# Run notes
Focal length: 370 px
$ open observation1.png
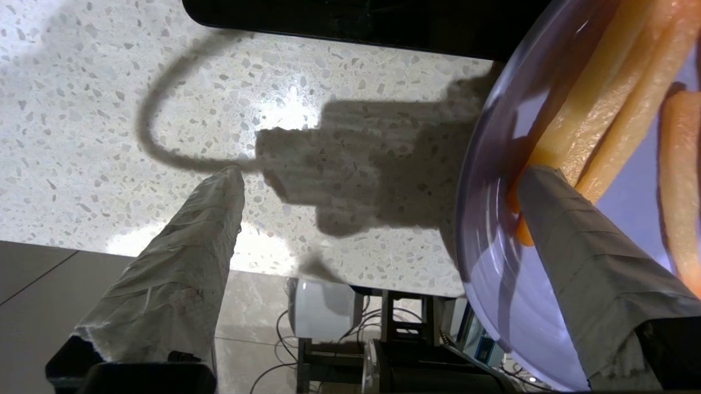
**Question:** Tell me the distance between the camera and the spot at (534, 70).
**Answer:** ~10.9 centimetres

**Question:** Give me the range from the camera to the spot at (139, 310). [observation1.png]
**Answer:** ~7.6 centimetres

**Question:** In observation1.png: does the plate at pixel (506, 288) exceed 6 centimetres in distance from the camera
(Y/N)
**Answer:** Y

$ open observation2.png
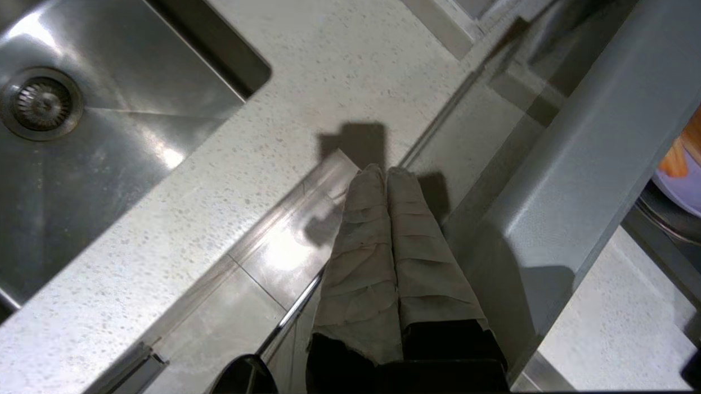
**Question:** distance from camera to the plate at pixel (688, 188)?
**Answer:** ~36.5 centimetres

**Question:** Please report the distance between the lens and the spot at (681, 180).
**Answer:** ~36.5 centimetres

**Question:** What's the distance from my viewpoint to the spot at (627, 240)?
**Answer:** ~40.7 centimetres

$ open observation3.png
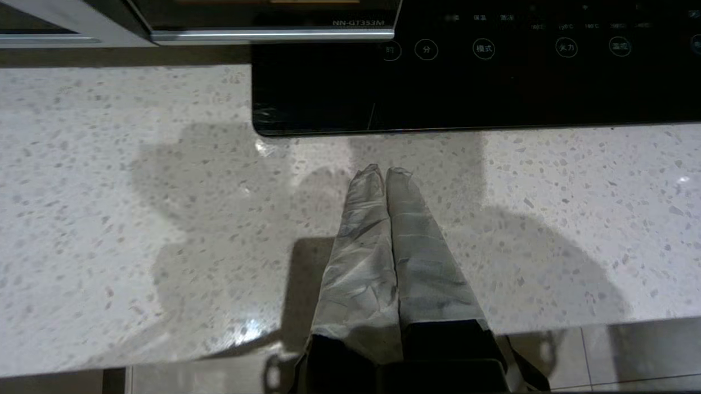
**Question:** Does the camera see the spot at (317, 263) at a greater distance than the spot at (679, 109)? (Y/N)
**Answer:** N

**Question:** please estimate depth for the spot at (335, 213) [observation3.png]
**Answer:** ~18.0 centimetres

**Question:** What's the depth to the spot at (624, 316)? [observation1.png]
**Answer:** ~7.3 centimetres

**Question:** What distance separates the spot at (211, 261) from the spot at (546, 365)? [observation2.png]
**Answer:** ~36.2 centimetres

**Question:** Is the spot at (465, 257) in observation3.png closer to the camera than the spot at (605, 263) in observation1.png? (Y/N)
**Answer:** N

